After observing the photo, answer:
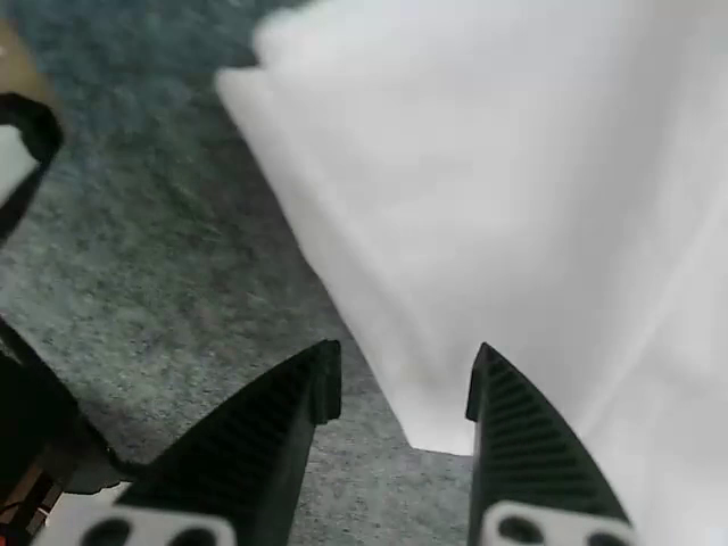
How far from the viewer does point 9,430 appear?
0.544 feet

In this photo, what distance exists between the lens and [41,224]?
0.426 ft

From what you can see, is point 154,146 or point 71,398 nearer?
point 154,146

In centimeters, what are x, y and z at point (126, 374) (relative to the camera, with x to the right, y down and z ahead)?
(-8.2, 3.3, 17.0)

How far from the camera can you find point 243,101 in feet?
0.345

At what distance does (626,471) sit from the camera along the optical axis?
0.562 feet

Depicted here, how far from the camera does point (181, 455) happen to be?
0.088 meters

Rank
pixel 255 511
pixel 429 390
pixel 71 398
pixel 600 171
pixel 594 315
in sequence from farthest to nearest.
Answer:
pixel 71 398 → pixel 429 390 → pixel 594 315 → pixel 600 171 → pixel 255 511

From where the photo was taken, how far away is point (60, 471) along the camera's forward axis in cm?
21.3

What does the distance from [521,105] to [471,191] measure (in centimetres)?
2.1

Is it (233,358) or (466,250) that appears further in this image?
(233,358)

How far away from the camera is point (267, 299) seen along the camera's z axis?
141 mm

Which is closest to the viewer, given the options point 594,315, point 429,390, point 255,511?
point 255,511

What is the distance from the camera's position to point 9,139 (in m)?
0.113

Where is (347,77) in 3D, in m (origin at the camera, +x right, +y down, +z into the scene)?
(-0.005, -0.038, 0.100)

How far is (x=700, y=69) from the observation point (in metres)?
0.092

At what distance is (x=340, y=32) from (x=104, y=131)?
0.057 m

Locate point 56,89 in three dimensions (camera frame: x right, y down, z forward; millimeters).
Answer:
(-66, -38, 106)

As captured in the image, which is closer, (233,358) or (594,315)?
(594,315)

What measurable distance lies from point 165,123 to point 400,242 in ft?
0.191

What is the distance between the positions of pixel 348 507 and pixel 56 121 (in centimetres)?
17.3

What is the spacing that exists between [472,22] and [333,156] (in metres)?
0.038
